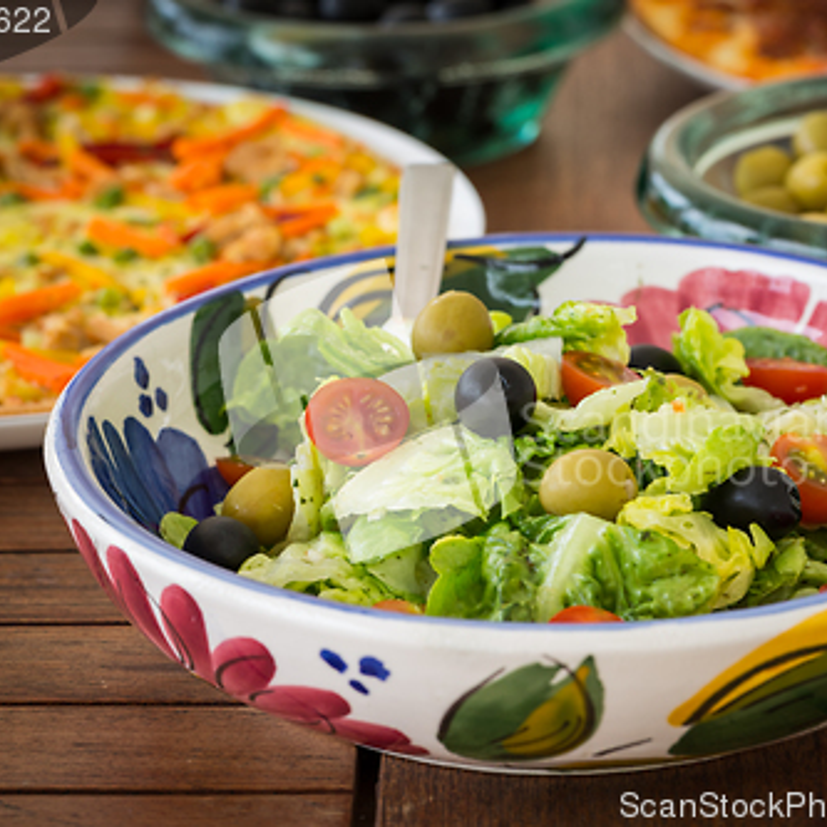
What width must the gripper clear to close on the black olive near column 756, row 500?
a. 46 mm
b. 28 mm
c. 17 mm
c.

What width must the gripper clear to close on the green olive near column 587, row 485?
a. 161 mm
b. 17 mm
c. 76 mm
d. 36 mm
b.

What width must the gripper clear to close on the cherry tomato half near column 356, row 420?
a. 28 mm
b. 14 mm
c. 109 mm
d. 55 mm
a.

